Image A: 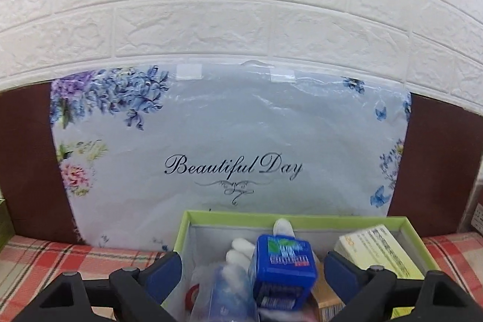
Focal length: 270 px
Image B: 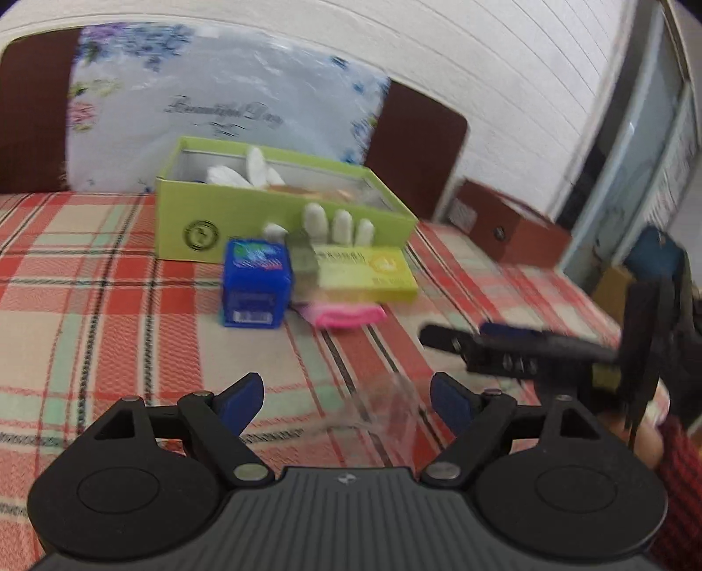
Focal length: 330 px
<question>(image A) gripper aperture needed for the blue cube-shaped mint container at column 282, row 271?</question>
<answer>Just about 5.8 centimeters.</answer>
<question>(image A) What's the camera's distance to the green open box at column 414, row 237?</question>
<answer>28.4 centimeters or so.</answer>
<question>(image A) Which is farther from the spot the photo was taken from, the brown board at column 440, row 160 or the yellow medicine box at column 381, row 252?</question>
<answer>The brown board is deeper.</answer>
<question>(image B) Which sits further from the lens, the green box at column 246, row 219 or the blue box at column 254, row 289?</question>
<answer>Looks like the green box.</answer>
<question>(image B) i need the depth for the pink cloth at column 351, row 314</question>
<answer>Maybe 26.8 centimeters.</answer>
